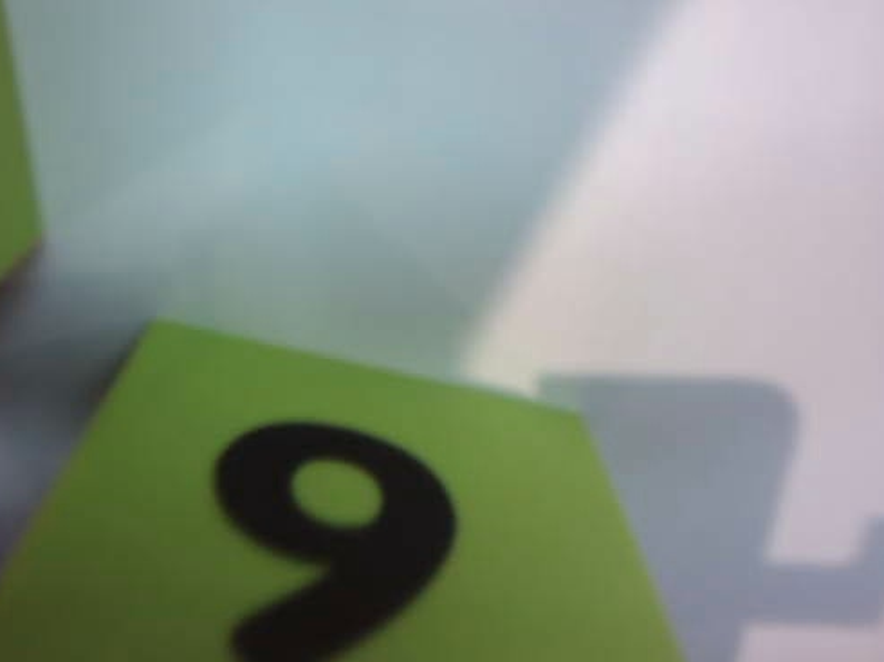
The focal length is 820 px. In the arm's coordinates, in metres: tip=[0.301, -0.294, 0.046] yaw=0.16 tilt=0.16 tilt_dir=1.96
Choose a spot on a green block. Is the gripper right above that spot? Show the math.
Green block: at (172, 585)
Spot straight below the gripper: (278, 546)
Gap right in the picture ≈ -0.004 m
Gap up in the picture ≈ 0.027 m (as if seen from straight overhead; perspective puts the point's pixel below the landing spot)
Picture right, in the arm's axes = (cos(yaw), sin(yaw)) = (cos(0.16), sin(0.16)) = (0.987, 0.159)
Picture up, in the arm's axes = (-sin(yaw), cos(yaw)) = (-0.159, 0.987)
Move = gap right * picture right + gap up * picture up = -0.004 * (0.987, 0.159) + 0.027 * (-0.159, 0.987) = (-0.008, 0.026) m
New position = tip + move = (0.301, -0.294) + (-0.008, 0.026) = (0.293, -0.268) m
Length of the move = sqrt((-0.008)^2 + 0.026^2) = 0.027 m
Lined up (within 0.02 m)? 0.027 >= 0.02, so no
